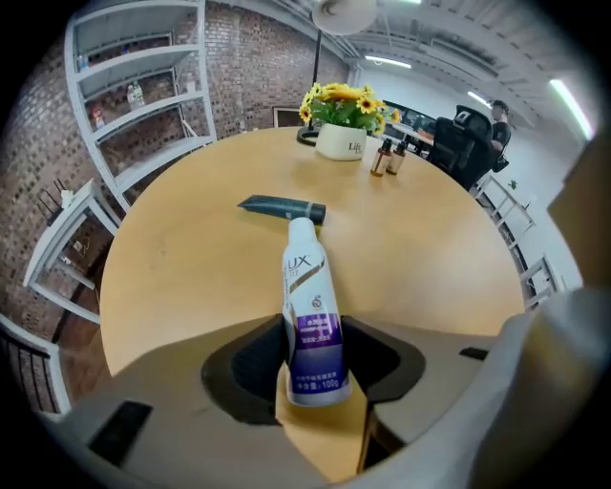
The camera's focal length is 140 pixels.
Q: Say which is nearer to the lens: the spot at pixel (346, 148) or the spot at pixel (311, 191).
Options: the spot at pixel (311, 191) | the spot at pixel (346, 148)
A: the spot at pixel (311, 191)
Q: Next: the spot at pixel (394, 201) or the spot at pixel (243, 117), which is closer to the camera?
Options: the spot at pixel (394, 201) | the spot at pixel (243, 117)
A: the spot at pixel (394, 201)
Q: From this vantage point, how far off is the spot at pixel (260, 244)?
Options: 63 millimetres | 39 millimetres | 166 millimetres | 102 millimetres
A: 166 millimetres
